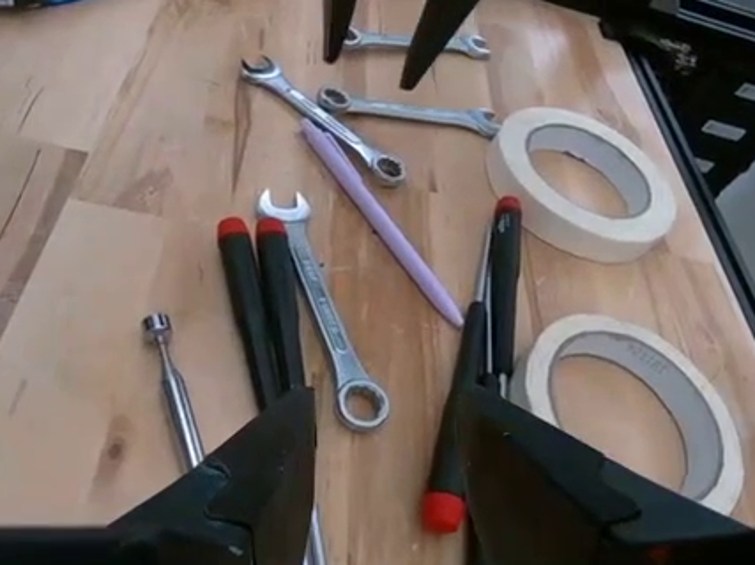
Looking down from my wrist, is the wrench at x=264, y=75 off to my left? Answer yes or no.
yes

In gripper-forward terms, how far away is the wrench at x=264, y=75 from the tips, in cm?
26.9 cm

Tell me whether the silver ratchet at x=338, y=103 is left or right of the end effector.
left

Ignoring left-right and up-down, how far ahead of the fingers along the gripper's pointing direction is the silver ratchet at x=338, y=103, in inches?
10.6 in

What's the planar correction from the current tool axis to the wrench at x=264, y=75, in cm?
5.4 cm left and 7.5 cm up

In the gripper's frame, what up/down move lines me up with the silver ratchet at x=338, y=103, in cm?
5.9 cm up

